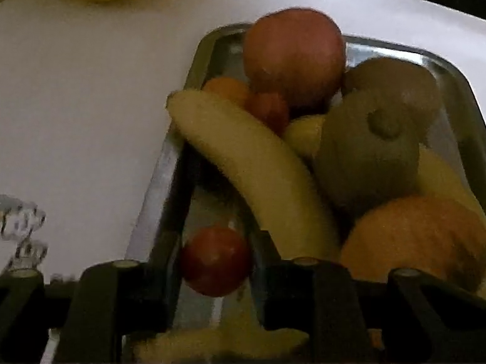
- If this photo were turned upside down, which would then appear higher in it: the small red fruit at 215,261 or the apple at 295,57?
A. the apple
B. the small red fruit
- B.
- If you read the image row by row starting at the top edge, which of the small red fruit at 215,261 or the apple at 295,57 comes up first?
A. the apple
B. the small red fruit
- A.
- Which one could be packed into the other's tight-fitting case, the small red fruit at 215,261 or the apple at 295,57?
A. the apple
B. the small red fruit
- B.
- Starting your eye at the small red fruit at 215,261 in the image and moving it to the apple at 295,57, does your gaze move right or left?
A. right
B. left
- A.
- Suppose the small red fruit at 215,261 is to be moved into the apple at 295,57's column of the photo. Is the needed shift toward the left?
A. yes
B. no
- B.
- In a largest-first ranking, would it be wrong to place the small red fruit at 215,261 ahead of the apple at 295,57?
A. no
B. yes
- B.
